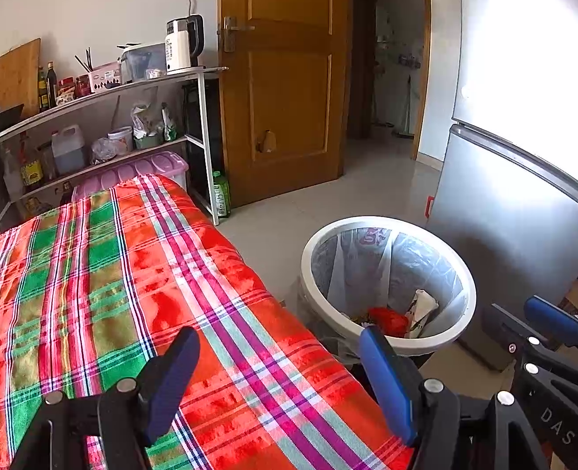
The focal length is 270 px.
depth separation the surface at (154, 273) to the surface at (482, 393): 0.32 m
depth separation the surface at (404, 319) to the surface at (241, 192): 1.02 m
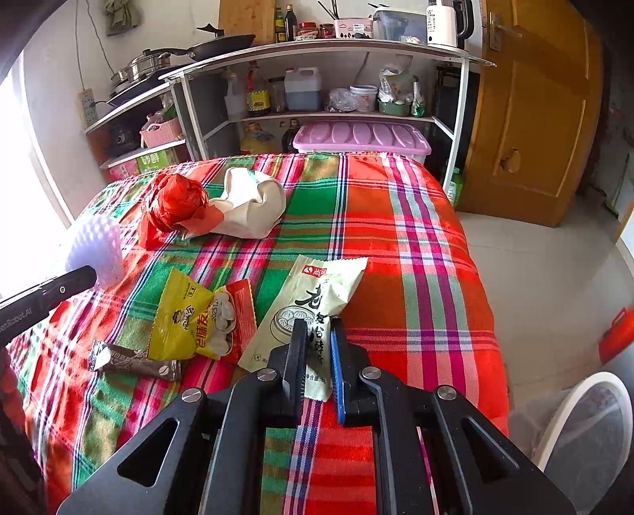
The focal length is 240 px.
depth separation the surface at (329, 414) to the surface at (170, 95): 0.57 m
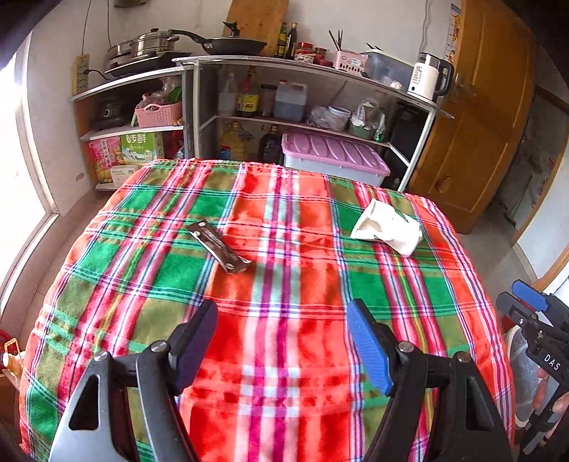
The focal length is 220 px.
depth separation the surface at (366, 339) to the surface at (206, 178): 0.22 m
